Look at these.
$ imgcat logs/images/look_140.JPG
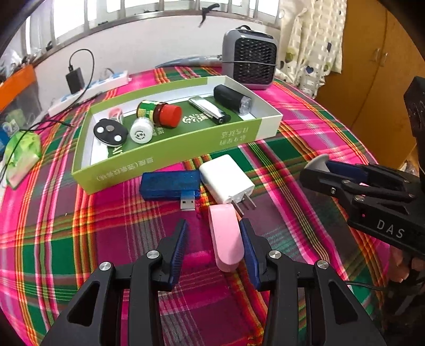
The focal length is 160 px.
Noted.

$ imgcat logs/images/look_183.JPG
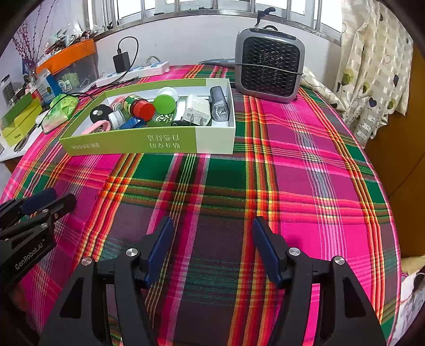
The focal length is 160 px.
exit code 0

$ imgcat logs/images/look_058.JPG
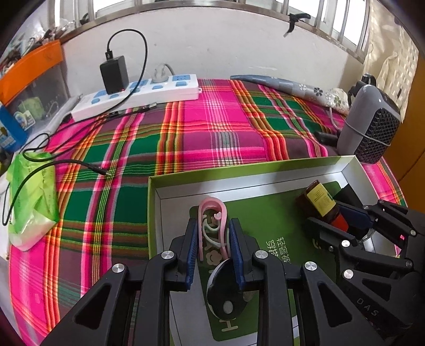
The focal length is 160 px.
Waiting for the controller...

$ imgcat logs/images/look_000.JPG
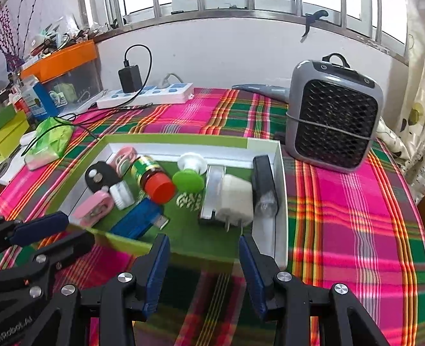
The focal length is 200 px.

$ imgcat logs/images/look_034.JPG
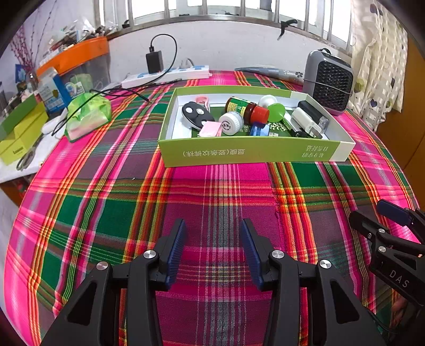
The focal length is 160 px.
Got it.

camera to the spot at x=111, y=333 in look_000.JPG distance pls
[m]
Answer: About 0.039 m from the camera.
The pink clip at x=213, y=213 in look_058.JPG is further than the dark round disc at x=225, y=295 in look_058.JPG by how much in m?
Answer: Around 0.050 m, I think.
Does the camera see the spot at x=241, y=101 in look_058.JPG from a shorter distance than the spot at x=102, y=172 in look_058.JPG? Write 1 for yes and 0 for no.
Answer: 0
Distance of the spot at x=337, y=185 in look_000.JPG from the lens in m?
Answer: I'd estimate 0.211 m.
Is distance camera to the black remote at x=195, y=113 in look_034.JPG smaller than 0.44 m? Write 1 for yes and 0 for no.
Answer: 1
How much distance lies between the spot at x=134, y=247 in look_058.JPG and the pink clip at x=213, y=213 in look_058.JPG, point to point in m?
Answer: About 0.073 m, straight-line.
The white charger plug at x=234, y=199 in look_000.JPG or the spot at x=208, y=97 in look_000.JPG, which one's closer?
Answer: The white charger plug at x=234, y=199 in look_000.JPG is nearer.
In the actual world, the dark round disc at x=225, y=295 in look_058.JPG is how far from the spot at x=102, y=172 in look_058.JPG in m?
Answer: Around 0.165 m, point to point.
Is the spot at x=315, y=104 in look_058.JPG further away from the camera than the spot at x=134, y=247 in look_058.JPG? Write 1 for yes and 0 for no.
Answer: 1
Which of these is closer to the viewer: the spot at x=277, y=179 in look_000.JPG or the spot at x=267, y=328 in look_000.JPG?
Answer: The spot at x=267, y=328 in look_000.JPG is nearer the lens.
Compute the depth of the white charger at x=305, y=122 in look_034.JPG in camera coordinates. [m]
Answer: Around 0.188 m.
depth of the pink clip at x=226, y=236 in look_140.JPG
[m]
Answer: The depth is 0.103 m.
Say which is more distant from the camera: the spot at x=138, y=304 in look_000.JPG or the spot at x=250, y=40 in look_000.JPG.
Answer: Looks like the spot at x=250, y=40 in look_000.JPG.
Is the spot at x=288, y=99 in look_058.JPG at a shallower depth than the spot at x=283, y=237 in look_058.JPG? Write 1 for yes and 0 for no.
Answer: 0
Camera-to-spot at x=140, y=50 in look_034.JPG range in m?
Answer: Close to 0.437 m.
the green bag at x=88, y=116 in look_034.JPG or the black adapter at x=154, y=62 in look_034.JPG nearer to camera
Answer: It's the green bag.
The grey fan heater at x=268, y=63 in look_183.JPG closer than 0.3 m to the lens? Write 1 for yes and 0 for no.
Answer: 1
